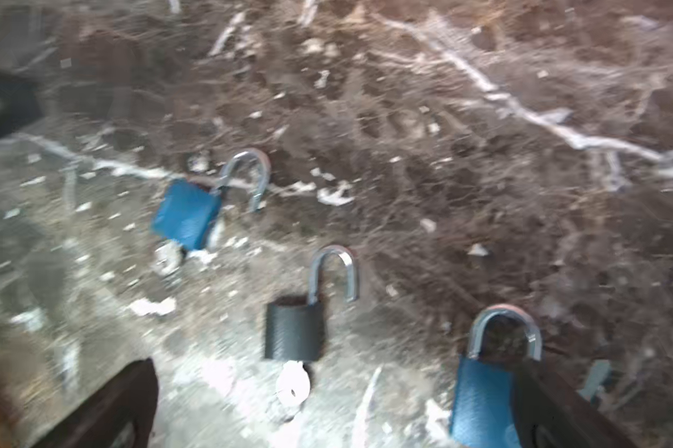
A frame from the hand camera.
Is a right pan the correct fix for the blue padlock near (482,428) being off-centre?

yes

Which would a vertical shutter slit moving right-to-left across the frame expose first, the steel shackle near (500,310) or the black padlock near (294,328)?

the steel shackle

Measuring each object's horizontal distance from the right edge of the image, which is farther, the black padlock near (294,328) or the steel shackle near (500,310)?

the black padlock

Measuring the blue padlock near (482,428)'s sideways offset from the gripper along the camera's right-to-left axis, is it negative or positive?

negative

